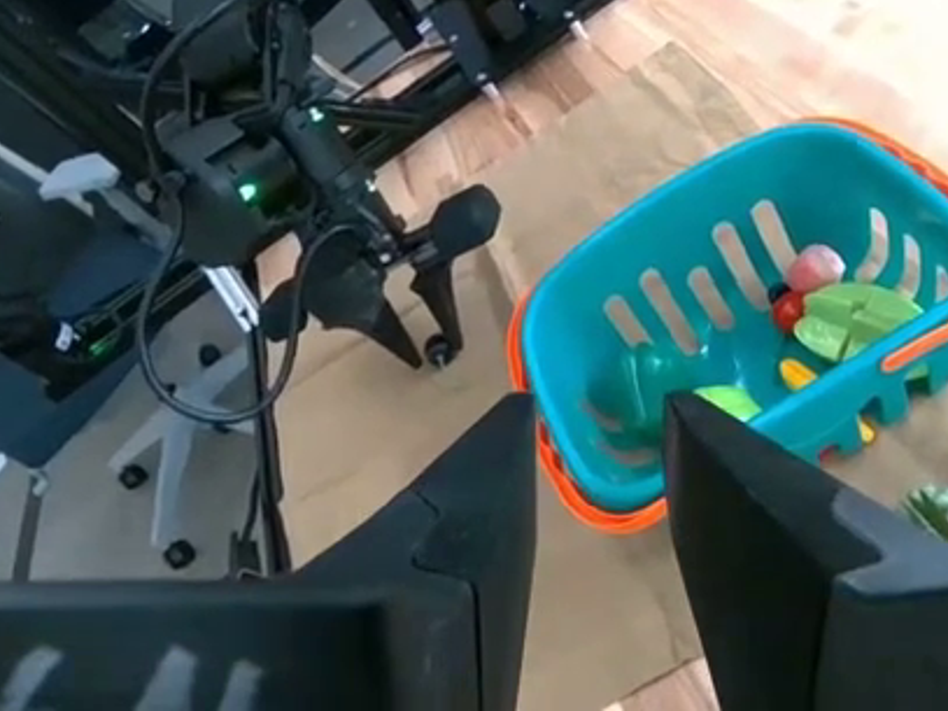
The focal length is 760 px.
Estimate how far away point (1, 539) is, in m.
2.321
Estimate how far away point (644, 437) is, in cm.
44.2
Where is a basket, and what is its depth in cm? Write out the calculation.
Pixel: (818, 182)
Edge pixels: (687, 172), (828, 453)
Span in pixels = sqrt((828 - 687)**2 + (453 - 172)**2) = 314 px
Real span ~ 16.9 cm
Depth = focal length * real span / span in pixels = 760 * 16.9 / 314 = 40.9 cm
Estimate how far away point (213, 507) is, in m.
1.920
